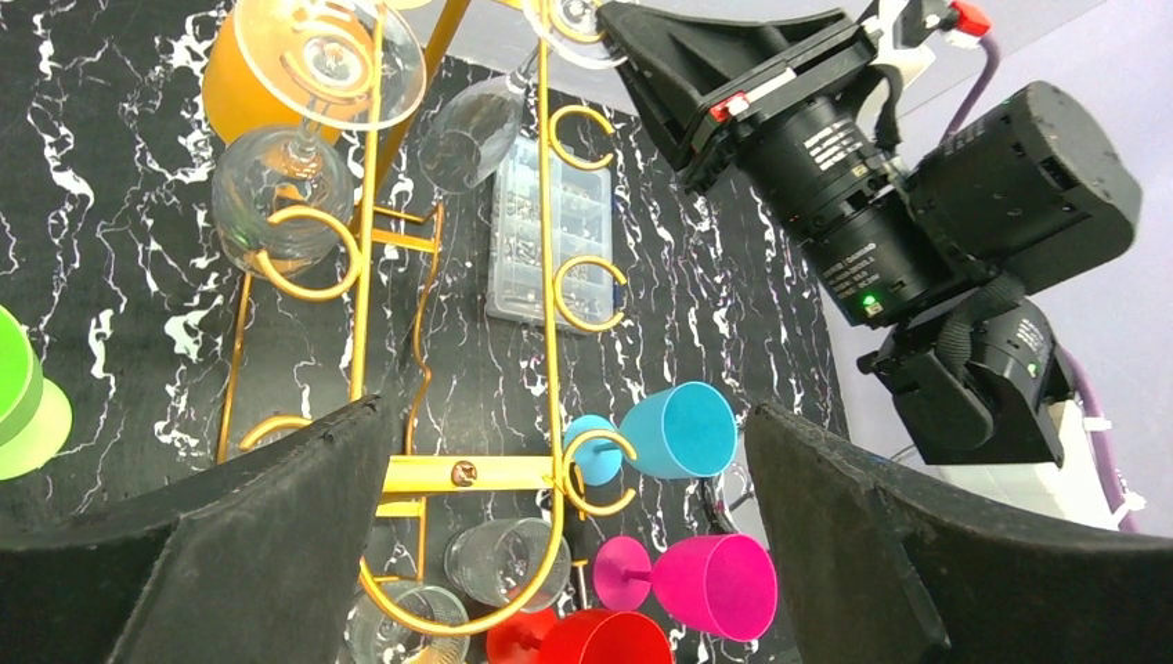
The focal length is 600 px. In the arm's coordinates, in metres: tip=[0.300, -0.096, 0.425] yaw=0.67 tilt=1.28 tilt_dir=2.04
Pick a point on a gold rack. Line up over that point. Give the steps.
Gold rack: pixel (421, 476)
Where the gripper would land: (445, 450)
Offset right in the picture ≈ -0.008 m
Offset up in the picture ≈ -0.010 m
Picture right, in the arm's axes = (cos(yaw), sin(yaw)) = (cos(0.67), sin(0.67)) = (0.784, 0.621)
Picture up, in the arm's axes = (-sin(yaw), cos(yaw)) = (-0.621, 0.784)
Move = offset right * picture right + offset up * picture up = -0.008 * (0.784, 0.621) + (-0.010) * (-0.621, 0.784) = (0.000, -0.013) m
Goal = tip + move = (0.300, -0.096) + (0.000, -0.013) = (0.300, -0.109) m
Length of the move = sqrt(0.000^2 + (-0.013)^2) = 0.013 m
Lined up before moving (within 0.02 m)? 0.013 < 0.02, so yes
